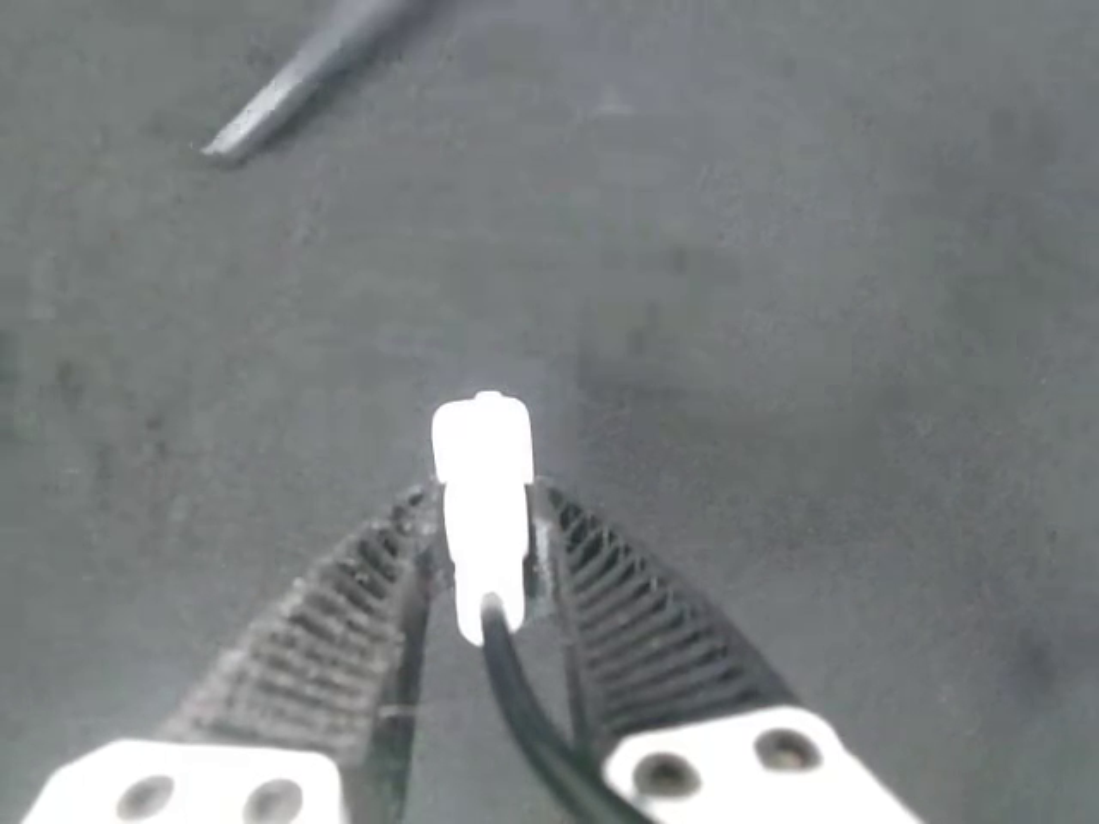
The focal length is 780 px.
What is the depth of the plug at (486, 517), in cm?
12.4
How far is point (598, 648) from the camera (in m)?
0.09
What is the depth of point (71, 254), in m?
0.14
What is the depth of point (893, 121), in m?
0.16
